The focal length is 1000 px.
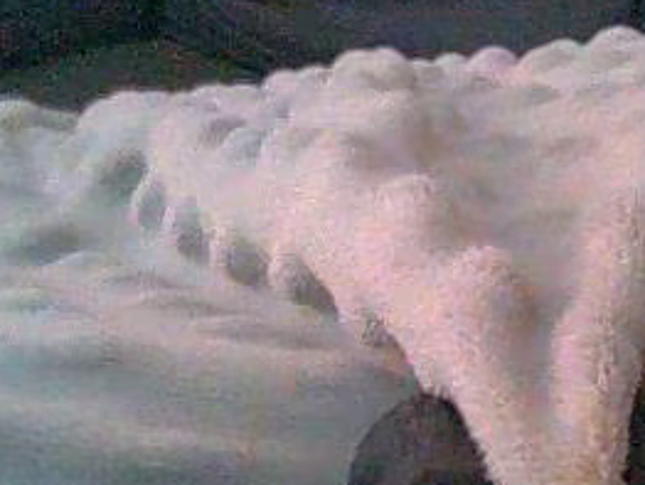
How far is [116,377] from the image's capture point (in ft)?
0.367

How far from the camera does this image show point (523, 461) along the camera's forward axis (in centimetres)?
7.0

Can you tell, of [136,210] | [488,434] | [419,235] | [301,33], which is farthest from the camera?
[301,33]

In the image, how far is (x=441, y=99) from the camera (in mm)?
171

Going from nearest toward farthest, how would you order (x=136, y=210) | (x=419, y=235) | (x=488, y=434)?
(x=488, y=434), (x=419, y=235), (x=136, y=210)

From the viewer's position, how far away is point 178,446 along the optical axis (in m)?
0.105

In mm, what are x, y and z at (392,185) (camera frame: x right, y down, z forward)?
(9, -7, 120)

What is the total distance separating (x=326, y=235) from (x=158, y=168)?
2.18 inches

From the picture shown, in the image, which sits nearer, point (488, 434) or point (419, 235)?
point (488, 434)

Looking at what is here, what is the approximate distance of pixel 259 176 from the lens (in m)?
0.146

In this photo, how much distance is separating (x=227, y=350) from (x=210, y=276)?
0.078 ft

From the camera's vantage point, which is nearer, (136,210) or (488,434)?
(488,434)

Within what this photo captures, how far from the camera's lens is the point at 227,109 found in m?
0.180

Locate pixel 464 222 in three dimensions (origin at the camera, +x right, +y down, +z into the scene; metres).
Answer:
(0.016, -0.002, 0.110)

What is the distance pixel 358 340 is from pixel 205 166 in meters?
0.057

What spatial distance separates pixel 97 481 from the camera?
0.102 m

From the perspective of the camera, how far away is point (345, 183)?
0.125m

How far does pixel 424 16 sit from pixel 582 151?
85.6 centimetres

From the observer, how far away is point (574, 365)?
7.9cm

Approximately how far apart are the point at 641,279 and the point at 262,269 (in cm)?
5.4

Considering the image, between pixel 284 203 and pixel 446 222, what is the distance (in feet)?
0.108

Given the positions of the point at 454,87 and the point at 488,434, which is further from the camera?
the point at 454,87

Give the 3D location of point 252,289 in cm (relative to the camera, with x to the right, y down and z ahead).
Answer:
(-0.9, 0.6, 13.1)
